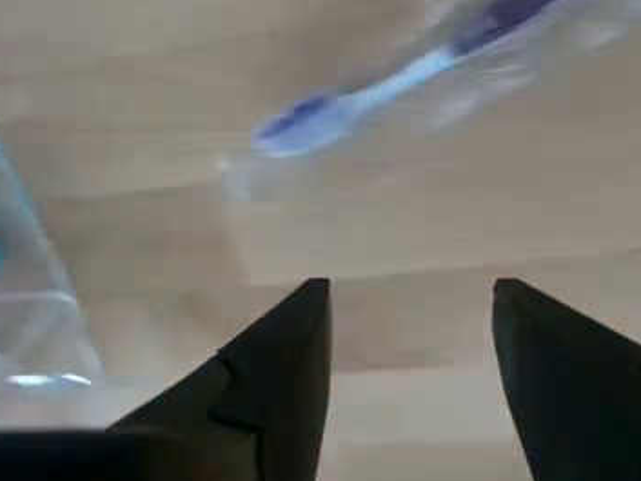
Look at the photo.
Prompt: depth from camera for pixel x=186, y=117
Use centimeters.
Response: 19.6 cm.

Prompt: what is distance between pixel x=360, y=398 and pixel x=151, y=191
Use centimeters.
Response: Around 12.2 cm, point to point.

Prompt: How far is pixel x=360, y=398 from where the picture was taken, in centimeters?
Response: Looks like 25.5 cm.

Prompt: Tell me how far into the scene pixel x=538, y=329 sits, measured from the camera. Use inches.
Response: Pixel x=538, y=329 sits about 3.3 in away.

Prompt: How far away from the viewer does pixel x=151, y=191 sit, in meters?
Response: Around 0.215 m.

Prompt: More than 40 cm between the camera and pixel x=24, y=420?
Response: No.

